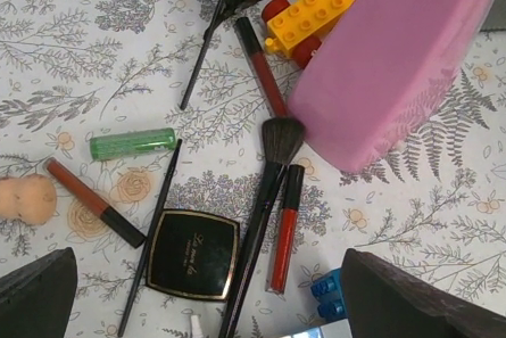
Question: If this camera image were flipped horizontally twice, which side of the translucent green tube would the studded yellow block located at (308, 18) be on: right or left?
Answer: Right.

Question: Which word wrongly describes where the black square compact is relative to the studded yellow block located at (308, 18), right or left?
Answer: Right.

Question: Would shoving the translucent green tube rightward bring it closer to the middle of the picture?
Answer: Yes.

